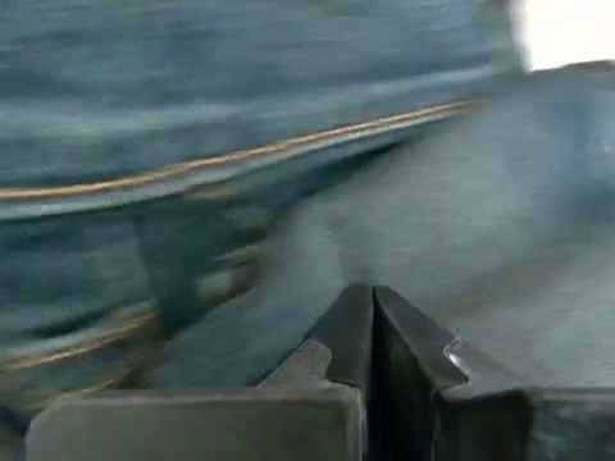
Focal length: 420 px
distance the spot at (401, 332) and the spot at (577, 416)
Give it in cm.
4.4 cm
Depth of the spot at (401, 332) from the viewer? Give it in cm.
7.7 cm
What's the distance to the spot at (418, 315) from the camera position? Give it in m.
0.085 m
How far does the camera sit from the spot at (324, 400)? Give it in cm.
3.5 cm
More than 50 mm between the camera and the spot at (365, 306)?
yes
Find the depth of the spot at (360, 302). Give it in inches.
3.7 in
